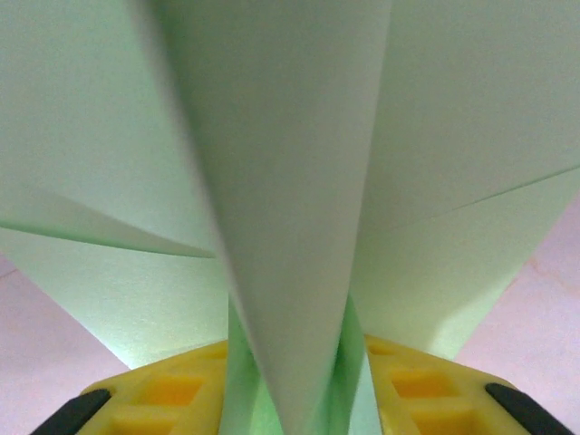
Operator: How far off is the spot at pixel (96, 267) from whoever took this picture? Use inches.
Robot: 3.3 in.
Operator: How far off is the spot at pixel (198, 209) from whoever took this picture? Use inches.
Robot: 3.1 in.
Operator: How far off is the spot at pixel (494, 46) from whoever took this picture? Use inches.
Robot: 2.6 in.
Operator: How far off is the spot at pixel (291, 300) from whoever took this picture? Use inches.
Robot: 3.1 in.
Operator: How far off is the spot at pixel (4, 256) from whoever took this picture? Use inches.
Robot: 3.3 in.
